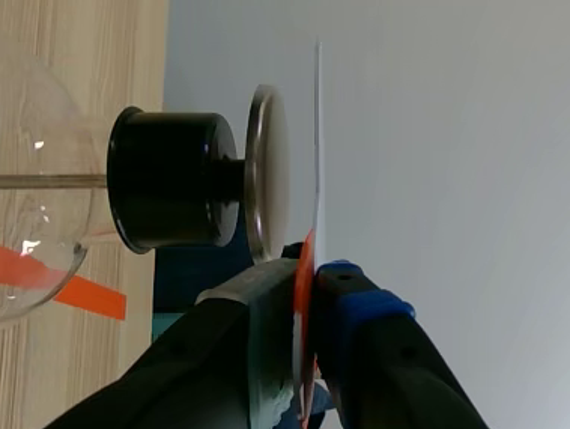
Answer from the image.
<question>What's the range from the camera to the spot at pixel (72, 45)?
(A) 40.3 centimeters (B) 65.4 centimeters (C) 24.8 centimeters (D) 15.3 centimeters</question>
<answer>A</answer>
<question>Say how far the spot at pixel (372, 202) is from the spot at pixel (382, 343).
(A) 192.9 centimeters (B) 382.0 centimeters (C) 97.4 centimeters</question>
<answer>C</answer>
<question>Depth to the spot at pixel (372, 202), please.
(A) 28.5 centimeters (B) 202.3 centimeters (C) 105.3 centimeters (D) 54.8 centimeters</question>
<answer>C</answer>
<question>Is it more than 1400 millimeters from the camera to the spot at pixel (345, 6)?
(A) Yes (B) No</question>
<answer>B</answer>
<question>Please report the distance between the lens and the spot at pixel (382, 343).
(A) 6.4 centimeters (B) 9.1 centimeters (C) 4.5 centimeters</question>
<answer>B</answer>
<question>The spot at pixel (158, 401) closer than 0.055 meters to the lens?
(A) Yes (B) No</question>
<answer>B</answer>
